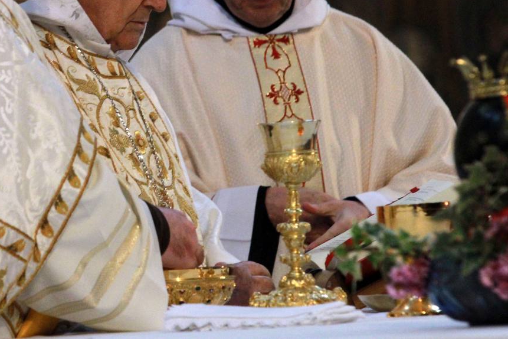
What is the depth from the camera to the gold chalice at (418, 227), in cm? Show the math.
Opposite edges: (412, 204), (416, 316)
Actual size across the view: about 24.9 cm
Size in the image = sqrt((416 - 412)^2 + (316 - 204)^2) = 112 px
Focal length: about 2560 px
Distance from the camera = focal length * actual size / size in the image = 2560 * 24.9 / 112 = 569.1 cm
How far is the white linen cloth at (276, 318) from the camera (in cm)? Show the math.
Opposite edges: (165, 318), (362, 314)
Actual size across the view: about 37.3 cm
Size in the image = sqrt((362 - 165)^2 + (318 - 314)^2) = 197 px
Distance from the camera = focal length * actual size / size in the image = 2560 * 37.3 / 197 = 484.7 cm
